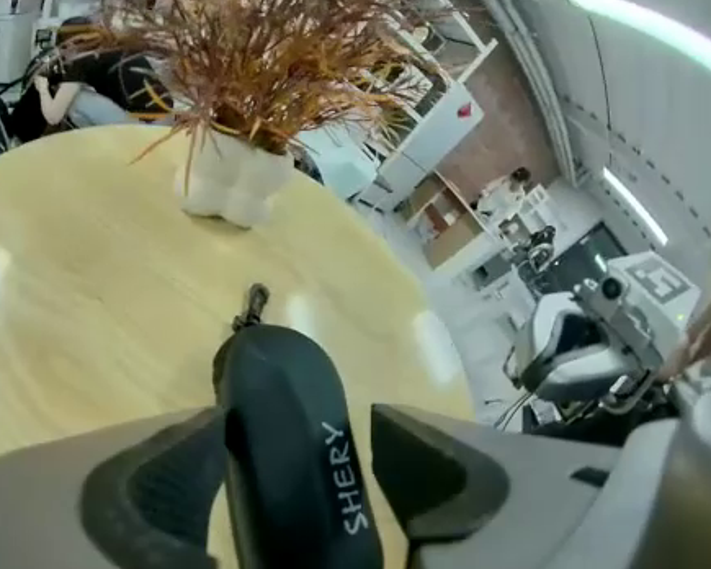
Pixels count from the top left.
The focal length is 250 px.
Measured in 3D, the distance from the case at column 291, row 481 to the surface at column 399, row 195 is 271.6 cm.
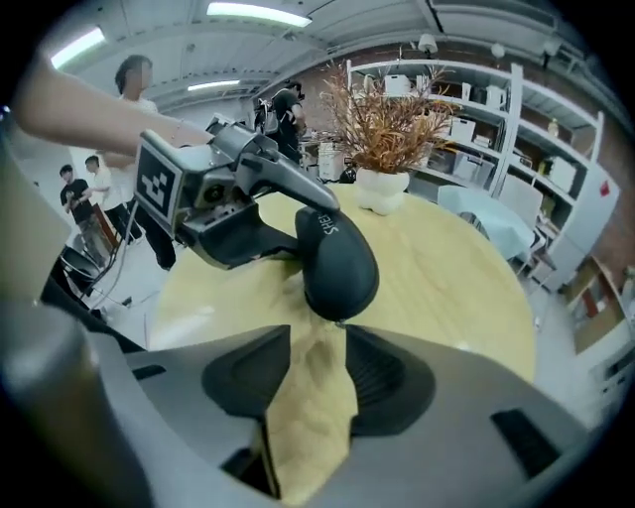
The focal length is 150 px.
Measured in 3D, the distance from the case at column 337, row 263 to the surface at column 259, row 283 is 10.4 cm.
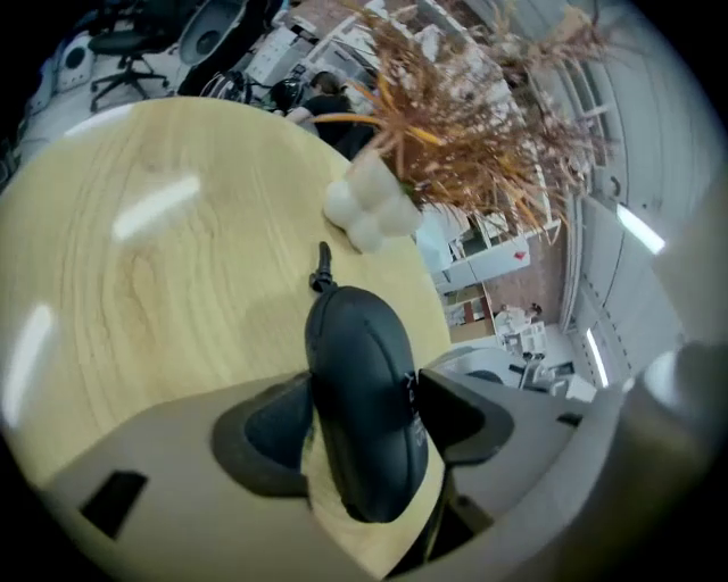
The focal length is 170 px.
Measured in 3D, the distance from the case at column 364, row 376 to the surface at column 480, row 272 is 257.6 cm.
